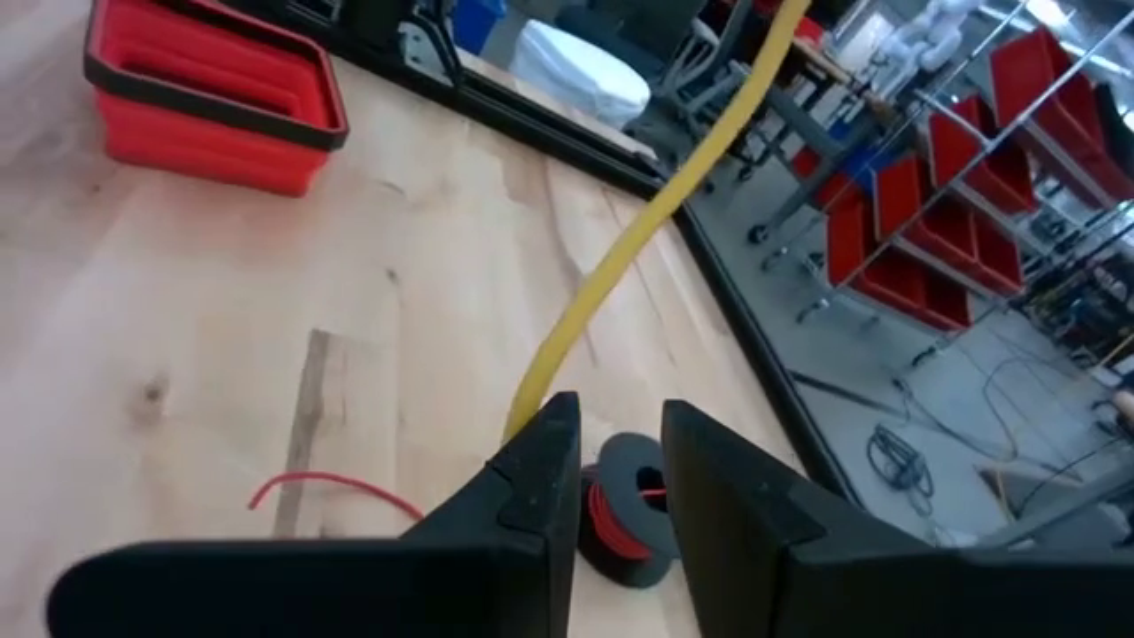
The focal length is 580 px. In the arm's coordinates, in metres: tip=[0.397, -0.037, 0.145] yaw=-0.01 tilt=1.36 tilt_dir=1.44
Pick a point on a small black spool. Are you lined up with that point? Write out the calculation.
Small black spool: at (628, 470)
Going straight down, the gripper lands: below the image
Offset right in the image ≈ 0.083 m
Offset up in the image ≈ 0.110 m
Image right, in the arm's axes = (cos(yaw), sin(yaw)) = (cos(-0.01), sin(-0.01)) = (1.000, -0.010)
Image up, in the arm's axes = (-sin(yaw), cos(yaw)) = (0.010, 1.000)
Move = offset right × image right + offset up × image up = 0.083 × (1.000, -0.010) + 0.110 × (0.010, 1.000) = (0.084, 0.109) m
Target = tip + move = (0.397, -0.037) + (0.084, 0.109) = (0.481, 0.072) m
Distance to move = √(0.084² + 0.109²) = 0.138 m
Lined up (within 0.02 m)? 0.138 ≥ 0.02, so no
